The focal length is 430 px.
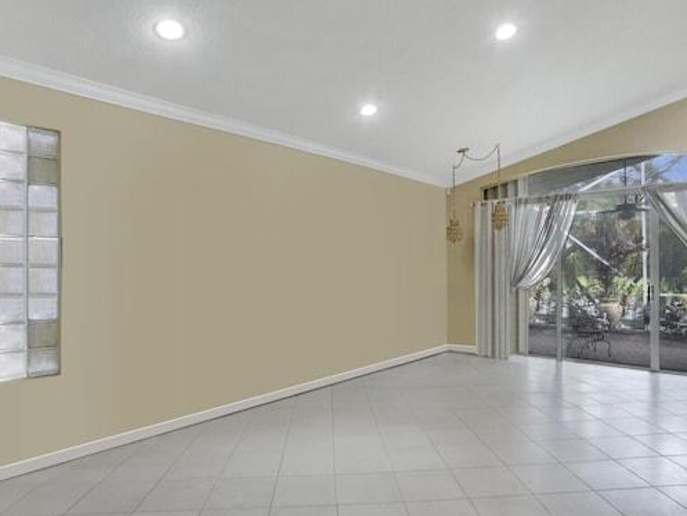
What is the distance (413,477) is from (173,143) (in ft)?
10.4

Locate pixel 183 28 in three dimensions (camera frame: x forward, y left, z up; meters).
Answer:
(2.88, 1.05, 1.50)

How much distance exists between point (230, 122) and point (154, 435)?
9.04ft

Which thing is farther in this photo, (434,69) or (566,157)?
(566,157)

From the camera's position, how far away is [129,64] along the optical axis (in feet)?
10.2

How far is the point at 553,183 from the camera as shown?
235 inches

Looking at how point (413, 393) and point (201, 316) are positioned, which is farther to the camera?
point (413, 393)

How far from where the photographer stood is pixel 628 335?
18.3 feet

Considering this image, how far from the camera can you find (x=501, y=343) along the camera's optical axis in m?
6.19

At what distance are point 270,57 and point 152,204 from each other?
1480 millimetres

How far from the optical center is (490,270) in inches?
248

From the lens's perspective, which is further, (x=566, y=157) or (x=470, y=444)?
(x=566, y=157)

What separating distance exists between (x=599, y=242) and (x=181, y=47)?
5.48 metres

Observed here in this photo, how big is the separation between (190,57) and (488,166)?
4579 mm

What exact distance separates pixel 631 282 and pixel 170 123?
5.73 m

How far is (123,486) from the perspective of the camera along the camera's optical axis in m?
2.67

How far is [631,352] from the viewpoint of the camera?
562 cm

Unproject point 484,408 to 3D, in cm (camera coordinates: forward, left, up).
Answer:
(406, -136, -145)

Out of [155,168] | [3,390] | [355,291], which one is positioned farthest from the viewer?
[355,291]

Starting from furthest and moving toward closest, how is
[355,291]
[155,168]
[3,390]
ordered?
1. [355,291]
2. [155,168]
3. [3,390]

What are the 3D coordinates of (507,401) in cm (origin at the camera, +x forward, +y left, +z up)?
(427, -167, -146)

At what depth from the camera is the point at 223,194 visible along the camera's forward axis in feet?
13.0

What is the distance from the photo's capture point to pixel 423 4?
119 inches
